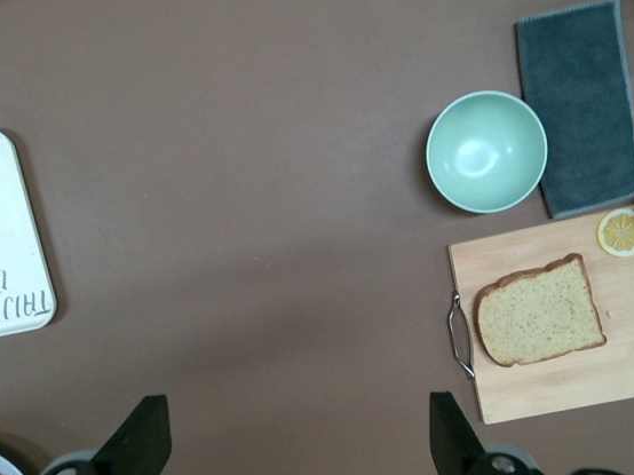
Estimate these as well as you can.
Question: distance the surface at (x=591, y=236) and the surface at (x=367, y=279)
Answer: Approximately 27.6 centimeters.

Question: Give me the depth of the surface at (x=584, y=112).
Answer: Approximately 51.8 centimeters.

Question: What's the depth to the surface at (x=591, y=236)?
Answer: Approximately 52.5 centimeters.

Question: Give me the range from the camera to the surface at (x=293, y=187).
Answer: Approximately 55.5 centimeters.

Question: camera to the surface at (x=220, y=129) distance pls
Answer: Approximately 55.5 centimeters.

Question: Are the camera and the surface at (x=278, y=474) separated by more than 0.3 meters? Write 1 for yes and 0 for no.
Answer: 1

